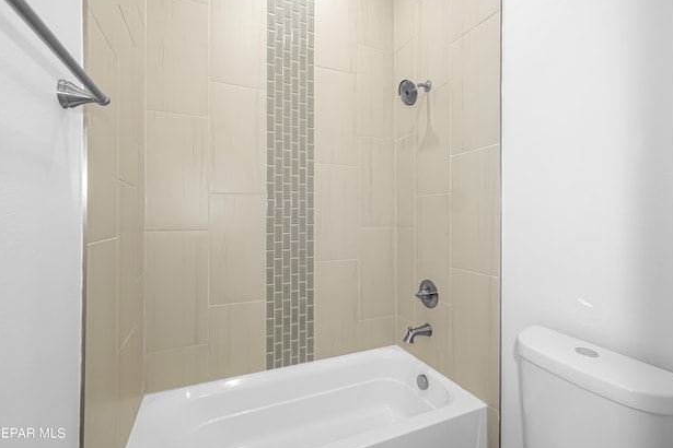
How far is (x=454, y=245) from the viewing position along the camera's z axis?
1288 mm

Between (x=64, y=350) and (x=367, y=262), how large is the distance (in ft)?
4.20

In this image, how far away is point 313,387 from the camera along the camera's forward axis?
1458mm

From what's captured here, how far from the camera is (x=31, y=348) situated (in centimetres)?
46

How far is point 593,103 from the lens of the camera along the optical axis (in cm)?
79

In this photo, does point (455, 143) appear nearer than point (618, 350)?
No

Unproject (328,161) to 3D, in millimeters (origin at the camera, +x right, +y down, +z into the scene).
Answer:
(-39, -327, 1549)

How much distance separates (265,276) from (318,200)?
0.46 m

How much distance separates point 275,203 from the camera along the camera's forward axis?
1454 mm

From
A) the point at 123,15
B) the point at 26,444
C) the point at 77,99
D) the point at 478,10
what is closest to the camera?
the point at 26,444

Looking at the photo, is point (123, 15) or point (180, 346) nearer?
point (123, 15)

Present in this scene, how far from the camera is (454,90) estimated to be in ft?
4.16

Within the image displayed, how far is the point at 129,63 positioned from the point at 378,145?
113cm

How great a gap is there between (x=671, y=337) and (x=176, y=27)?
74.4 inches

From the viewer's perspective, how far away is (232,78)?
53.6 inches

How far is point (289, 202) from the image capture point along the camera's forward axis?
1.48 metres

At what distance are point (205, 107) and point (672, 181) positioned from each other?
154 centimetres

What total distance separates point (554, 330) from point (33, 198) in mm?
1261

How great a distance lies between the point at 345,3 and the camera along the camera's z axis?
61.2 inches

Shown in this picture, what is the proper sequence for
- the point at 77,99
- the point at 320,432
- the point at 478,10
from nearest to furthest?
the point at 77,99 < the point at 478,10 < the point at 320,432

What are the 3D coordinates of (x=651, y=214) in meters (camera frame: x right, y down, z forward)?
(0.73, -0.02, 0.69)

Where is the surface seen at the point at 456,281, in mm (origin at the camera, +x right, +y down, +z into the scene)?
(516, 246, 1276)

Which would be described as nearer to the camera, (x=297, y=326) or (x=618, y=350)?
(x=618, y=350)
